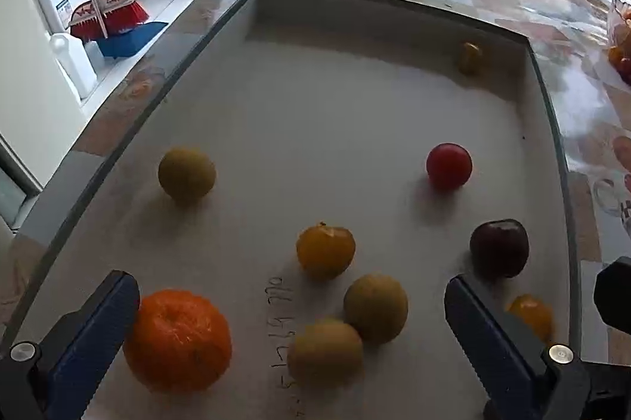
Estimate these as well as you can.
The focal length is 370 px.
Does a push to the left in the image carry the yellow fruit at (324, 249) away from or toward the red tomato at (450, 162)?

Away from

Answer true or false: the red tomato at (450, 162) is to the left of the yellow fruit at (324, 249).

False

